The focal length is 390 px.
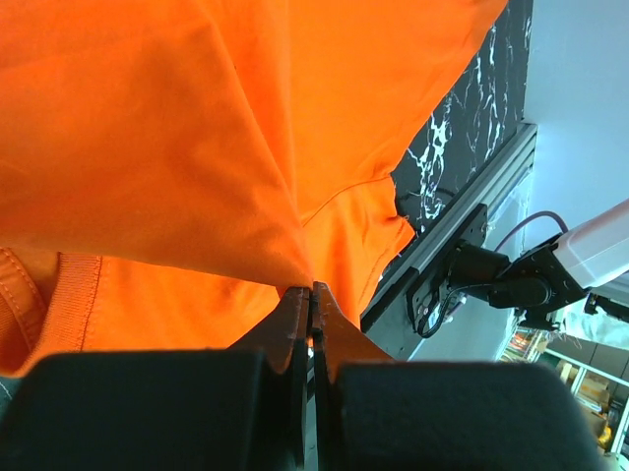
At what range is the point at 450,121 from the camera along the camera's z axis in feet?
1.329

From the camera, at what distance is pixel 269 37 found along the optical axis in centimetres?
19.7

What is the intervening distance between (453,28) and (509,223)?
41.2 cm

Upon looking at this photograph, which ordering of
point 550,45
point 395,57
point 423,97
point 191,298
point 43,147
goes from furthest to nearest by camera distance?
1. point 550,45
2. point 423,97
3. point 395,57
4. point 191,298
5. point 43,147

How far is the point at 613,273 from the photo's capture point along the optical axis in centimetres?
36.2

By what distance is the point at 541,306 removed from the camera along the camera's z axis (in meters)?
0.406

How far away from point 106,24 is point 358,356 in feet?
0.517

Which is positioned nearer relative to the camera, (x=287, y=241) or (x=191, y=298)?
(x=287, y=241)

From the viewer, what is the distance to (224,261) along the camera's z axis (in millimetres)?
160

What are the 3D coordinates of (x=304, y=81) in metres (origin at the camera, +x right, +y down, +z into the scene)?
(-0.006, -0.097, 0.242)

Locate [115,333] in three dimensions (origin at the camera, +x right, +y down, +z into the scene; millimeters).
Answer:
(-102, 50, 195)

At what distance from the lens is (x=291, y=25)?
22.3cm

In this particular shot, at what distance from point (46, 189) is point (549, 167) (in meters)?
0.738

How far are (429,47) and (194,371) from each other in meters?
0.365

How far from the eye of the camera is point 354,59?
270 mm

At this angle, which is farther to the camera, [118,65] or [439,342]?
[439,342]

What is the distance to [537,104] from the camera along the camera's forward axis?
607 millimetres

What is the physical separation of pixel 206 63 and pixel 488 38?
1.209 ft

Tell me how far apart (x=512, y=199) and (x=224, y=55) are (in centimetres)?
59.1

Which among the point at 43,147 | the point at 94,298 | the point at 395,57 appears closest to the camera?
the point at 43,147

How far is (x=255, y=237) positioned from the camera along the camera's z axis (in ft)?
0.533

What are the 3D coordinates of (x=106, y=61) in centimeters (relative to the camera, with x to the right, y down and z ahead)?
(-8.3, -7.0, 15.3)

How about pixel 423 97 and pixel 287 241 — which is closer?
pixel 287 241
